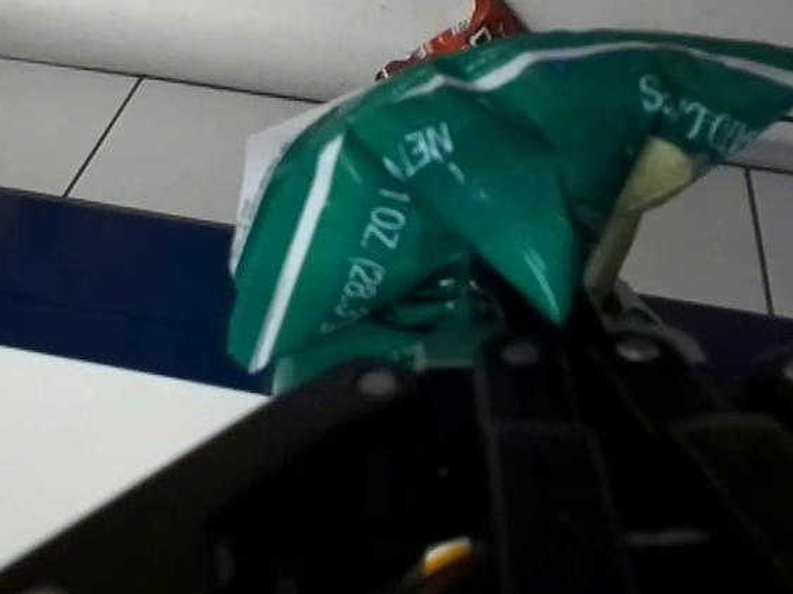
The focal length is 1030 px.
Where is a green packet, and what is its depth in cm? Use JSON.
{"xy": [459, 168], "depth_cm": 13.6}
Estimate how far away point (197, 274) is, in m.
0.34
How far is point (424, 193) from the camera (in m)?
0.14
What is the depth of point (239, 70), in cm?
100.4
